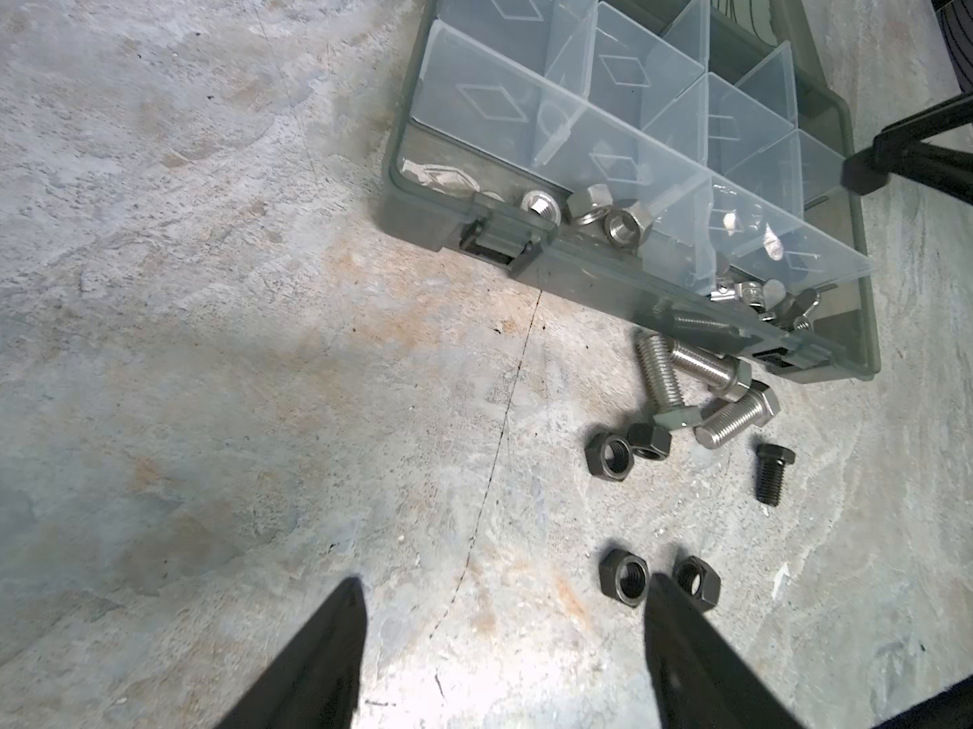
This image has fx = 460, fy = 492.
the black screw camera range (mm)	266
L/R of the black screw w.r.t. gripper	right
